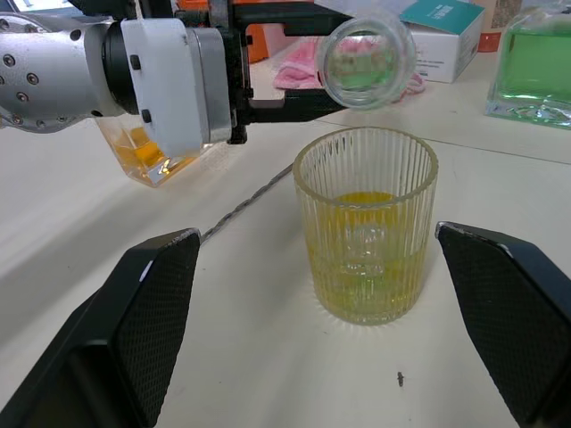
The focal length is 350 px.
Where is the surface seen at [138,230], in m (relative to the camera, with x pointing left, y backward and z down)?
(0.126, -0.301, 0.017)

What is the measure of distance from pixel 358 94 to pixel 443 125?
0.205 metres

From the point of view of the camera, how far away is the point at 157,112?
0.150 meters

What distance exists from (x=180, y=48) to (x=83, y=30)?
0.054m

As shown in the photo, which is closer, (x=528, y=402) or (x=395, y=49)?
(x=528, y=402)

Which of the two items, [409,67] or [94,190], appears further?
[94,190]

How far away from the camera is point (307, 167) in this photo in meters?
0.179

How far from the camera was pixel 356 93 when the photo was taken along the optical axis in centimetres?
18.5

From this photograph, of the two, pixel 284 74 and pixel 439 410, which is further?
pixel 284 74

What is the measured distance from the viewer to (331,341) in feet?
0.658

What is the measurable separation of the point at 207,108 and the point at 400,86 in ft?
0.326

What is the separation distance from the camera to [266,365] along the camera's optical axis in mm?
195

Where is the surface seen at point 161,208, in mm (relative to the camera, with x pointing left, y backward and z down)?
(112, -319, -2)

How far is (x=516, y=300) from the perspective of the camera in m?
0.069

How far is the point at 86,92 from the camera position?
0.163 meters

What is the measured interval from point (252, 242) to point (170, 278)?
0.191 m

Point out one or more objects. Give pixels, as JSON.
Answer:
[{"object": "glass", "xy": [366, 223]}]

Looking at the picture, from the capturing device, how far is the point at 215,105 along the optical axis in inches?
6.50
